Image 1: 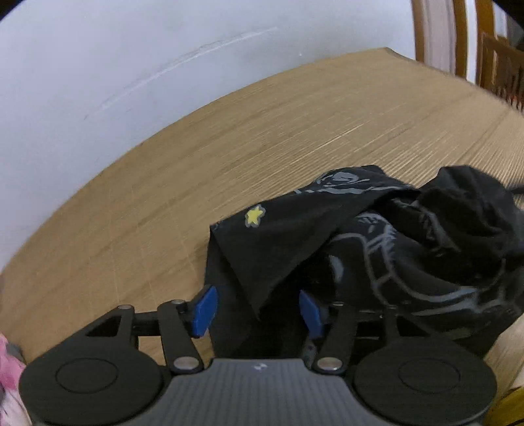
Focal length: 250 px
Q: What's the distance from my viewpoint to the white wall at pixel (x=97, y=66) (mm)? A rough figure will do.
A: 370
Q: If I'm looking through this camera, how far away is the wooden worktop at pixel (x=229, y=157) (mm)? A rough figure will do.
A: 355
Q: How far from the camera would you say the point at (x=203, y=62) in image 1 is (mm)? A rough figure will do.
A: 506
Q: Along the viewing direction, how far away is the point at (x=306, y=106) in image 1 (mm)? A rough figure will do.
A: 400
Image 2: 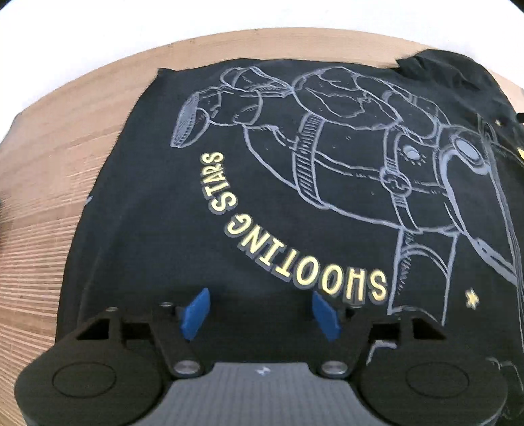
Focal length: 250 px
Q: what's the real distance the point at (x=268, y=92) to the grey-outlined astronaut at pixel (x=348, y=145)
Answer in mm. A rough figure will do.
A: 127
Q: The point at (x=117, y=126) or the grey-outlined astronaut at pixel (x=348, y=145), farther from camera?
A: point at (x=117, y=126)
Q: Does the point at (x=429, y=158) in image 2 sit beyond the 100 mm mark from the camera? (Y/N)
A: Y
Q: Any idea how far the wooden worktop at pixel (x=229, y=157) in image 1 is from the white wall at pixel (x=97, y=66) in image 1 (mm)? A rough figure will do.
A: 417
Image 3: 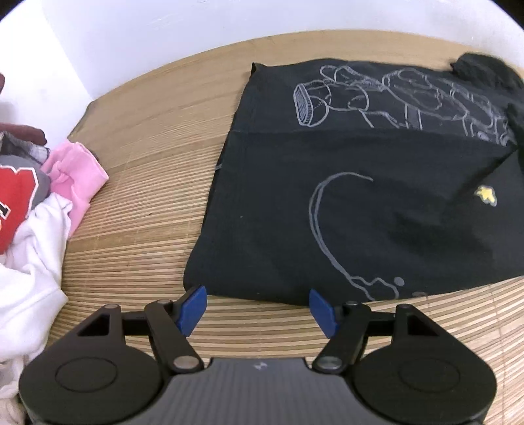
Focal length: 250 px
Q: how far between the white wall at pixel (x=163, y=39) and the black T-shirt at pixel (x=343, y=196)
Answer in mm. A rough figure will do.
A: 647
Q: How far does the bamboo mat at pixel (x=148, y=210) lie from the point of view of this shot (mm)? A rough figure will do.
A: 249
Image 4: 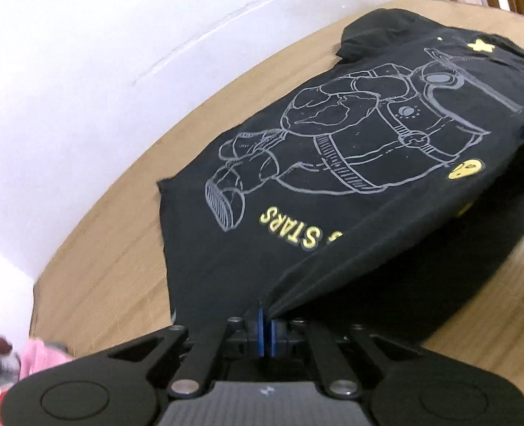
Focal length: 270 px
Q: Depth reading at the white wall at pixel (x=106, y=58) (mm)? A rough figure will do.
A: 465
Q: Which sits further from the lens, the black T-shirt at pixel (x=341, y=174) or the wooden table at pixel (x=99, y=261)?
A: wooden table
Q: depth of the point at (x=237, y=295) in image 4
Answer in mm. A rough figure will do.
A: 226
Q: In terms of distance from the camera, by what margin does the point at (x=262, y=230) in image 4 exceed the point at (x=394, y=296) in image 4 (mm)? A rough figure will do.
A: 107
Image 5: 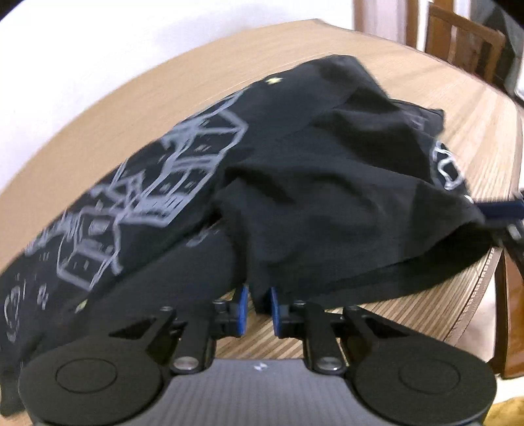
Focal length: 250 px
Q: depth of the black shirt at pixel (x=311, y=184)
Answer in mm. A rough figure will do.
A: 186
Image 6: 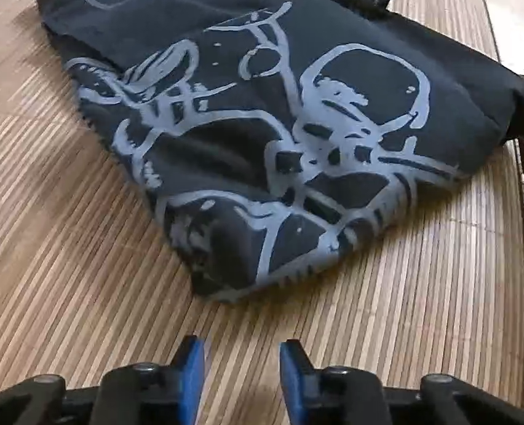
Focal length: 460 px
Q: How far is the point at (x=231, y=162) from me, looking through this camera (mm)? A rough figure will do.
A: 196
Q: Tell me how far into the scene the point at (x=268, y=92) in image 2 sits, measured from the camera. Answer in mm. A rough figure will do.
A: 286
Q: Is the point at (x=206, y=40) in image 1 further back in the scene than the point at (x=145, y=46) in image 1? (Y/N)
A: Y
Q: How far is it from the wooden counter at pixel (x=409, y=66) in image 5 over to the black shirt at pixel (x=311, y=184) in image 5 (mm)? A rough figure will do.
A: 434
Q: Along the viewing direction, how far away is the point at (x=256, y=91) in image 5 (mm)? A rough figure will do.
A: 261
